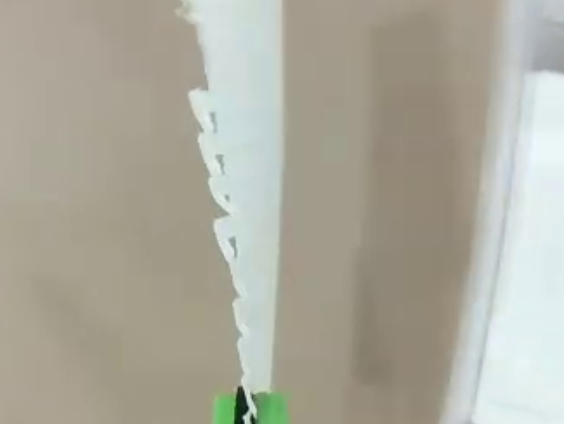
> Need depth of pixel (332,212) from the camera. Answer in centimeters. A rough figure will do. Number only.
38
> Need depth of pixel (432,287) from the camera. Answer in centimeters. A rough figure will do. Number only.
36
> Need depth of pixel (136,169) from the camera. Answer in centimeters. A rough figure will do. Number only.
43
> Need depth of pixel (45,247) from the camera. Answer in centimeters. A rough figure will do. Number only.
47
